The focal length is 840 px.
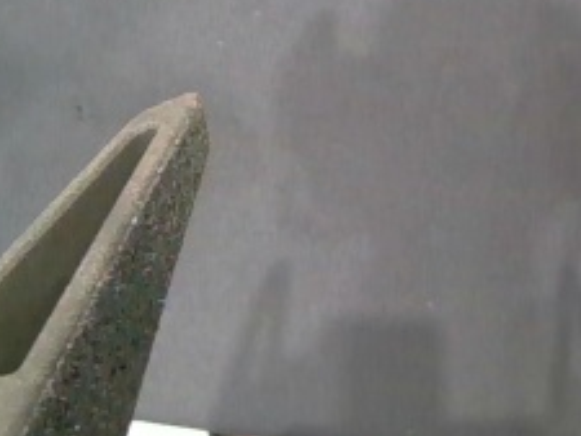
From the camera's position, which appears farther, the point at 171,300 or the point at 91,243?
the point at 171,300

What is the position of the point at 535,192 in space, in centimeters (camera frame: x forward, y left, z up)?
(29.6, -8.9, 0.9)

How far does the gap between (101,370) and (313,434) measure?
0.212 meters

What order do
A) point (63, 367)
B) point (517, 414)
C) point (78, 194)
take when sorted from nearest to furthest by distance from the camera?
point (63, 367) < point (78, 194) < point (517, 414)

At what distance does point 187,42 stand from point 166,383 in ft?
0.389

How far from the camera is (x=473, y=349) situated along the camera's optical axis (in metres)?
0.294

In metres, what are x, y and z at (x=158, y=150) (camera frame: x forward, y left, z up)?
(0.112, 0.016, 0.009)

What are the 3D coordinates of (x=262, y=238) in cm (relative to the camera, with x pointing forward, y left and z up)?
(30.1, 0.8, -0.7)

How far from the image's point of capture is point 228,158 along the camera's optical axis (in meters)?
0.304

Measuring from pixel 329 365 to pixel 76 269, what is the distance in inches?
8.24

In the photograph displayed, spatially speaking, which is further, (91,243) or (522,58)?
(522,58)

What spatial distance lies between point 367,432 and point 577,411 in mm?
74

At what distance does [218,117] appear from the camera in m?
0.306

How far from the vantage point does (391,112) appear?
30.2 centimetres

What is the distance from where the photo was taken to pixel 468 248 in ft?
0.972

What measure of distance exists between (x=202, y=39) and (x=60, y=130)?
58 millimetres

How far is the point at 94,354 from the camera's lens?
92mm

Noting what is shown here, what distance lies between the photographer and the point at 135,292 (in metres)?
0.104

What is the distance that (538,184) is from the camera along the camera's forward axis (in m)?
0.296

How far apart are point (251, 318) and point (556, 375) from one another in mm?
109

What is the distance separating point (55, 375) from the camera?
0.272 ft

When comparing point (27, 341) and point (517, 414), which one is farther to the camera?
point (517, 414)

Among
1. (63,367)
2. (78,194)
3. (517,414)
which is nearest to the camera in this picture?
(63,367)
